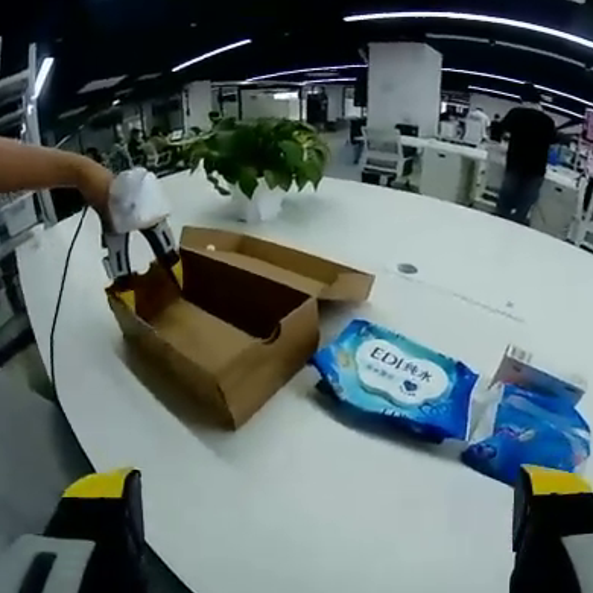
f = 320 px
Operator: how long is the thing, the blue tissue pack at (374, 370)
A. 0.302 m B. 0.520 m C. 0.175 m
Robot: C
Operator: Farther one, the blue tissue pack at (374, 370) or the box at (231, 338)?
A. the box B. the blue tissue pack
Robot: A
Operator: From the box at (231, 338), how far is the blue tissue pack at (374, 370)?
A. 0.106 m B. 0.431 m C. 0.214 m D. 0.053 m
Robot: C
